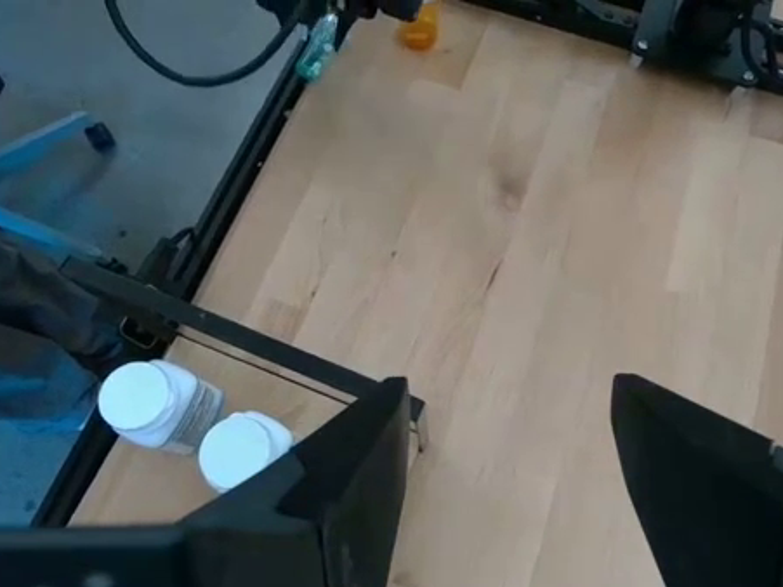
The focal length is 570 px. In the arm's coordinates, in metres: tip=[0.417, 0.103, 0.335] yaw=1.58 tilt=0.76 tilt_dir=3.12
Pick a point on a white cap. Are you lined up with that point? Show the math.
White cap: pixel (134, 396)
Spot straight below the gripper: (459, 511)
Gap right in the picture ≈ -0.189 m
Gap up in the picture ≈ 0.052 m
Picture right, in the arm's axes = (cos(yaw), sin(yaw)) = (cos(1.58), sin(1.58)) = (-0.009, 1.000)
Picture up, in the arm's axes = (-sin(yaw), cos(yaw)) = (-1.000, -0.009)
Move = gap right × picture right + gap up × picture up = -0.189 × (-0.009, 1.000) + 0.052 × (-1.000, -0.009) = (-0.050, -0.189) m
Goal = tip + move = (0.417, 0.103) + (-0.050, -0.189) = (0.367, -0.086) m
Distance to move = √((-0.050)² + (-0.189)²) = 0.196 m
Lined up (within 0.02 m)? 0.196 ≥ 0.02, so no
